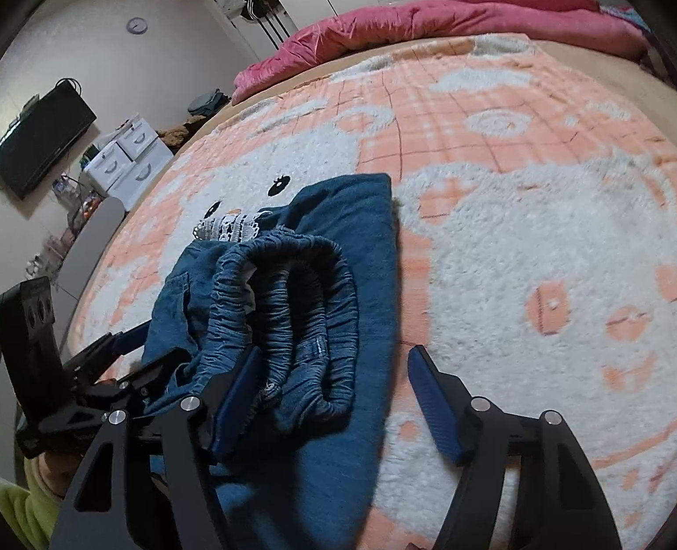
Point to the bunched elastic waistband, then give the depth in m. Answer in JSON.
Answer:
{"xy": [294, 301], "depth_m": 0.126}

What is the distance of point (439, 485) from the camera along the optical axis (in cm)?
7.5

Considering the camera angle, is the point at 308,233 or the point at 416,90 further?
the point at 416,90

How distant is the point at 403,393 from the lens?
10.5 centimetres

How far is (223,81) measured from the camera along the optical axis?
218.1 cm

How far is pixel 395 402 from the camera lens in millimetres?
104

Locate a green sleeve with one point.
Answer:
[25,513]

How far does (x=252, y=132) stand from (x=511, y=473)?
57.0 centimetres

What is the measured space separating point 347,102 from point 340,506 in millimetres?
428

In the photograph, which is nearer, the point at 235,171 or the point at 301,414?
the point at 301,414

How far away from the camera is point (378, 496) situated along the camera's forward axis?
0.08 m

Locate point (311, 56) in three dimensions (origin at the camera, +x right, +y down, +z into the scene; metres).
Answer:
(-0.097, -0.803, 0.748)

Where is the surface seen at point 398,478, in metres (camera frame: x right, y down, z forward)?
(0.025, 0.082, 0.084)

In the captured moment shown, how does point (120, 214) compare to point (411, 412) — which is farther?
point (120, 214)

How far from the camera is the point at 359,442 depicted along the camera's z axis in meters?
0.10

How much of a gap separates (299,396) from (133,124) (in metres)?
1.92

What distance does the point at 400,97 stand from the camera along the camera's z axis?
0.923ft

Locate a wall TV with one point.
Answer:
[38,134]

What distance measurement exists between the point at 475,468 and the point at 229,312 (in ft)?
0.35

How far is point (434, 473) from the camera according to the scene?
79mm
